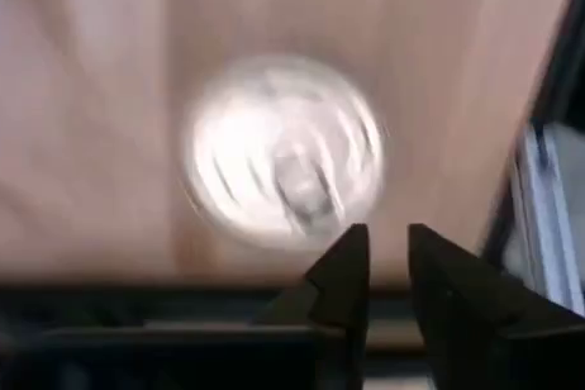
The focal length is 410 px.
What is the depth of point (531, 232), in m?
0.23
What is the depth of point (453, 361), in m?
0.07
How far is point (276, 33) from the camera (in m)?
0.19
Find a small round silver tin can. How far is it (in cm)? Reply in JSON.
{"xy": [285, 156], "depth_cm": 22.3}
